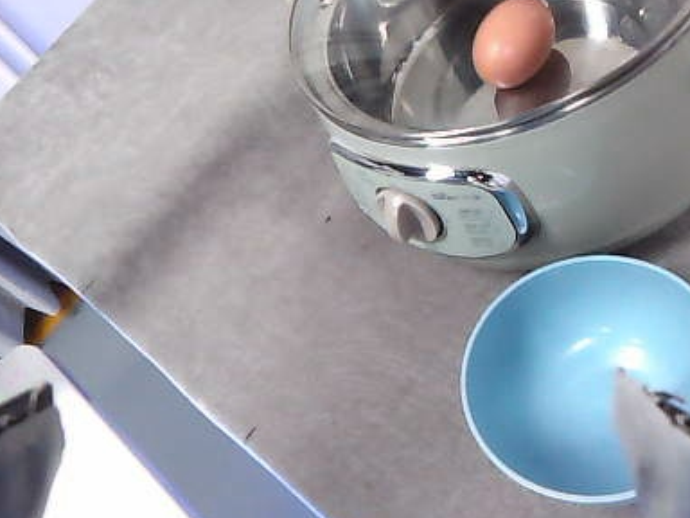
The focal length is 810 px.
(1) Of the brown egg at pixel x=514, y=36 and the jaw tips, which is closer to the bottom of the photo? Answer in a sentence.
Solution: The jaw tips are nearer the bottom of the photo than the brown egg at pixel x=514, y=36.
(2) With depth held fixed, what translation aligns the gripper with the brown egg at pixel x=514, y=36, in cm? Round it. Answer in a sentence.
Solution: Correction is 10 centimetres right and 2 centimetres up.
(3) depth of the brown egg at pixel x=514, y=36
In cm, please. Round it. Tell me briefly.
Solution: Around 46 centimetres.
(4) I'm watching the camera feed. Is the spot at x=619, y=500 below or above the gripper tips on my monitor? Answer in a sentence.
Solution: The spot at x=619, y=500 appears below the gripper tips in the image.
